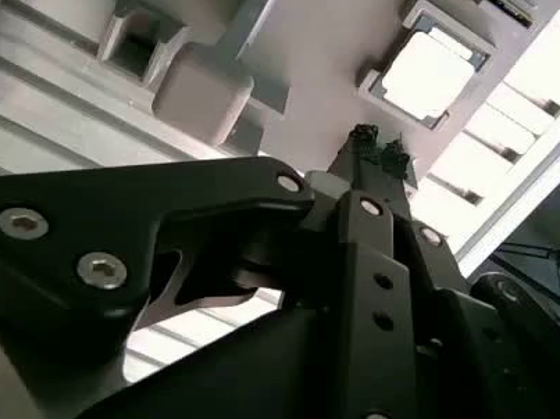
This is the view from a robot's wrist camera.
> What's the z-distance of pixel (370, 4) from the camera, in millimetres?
It's 309 millimetres away.
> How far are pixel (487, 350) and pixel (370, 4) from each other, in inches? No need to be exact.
10 inches or so.
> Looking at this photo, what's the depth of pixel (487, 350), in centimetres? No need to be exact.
I'd say 9 centimetres.
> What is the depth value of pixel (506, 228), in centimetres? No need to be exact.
Pixel (506, 228) sits about 39 centimetres away.
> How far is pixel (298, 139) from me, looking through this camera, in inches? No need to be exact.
About 14 inches.
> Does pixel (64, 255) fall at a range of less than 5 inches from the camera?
yep
